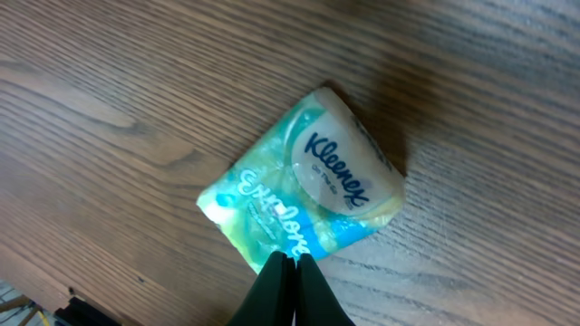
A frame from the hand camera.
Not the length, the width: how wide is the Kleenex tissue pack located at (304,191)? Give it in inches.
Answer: roughly 2.0 inches
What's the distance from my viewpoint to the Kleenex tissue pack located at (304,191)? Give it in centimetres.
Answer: roughly 10.4 centimetres
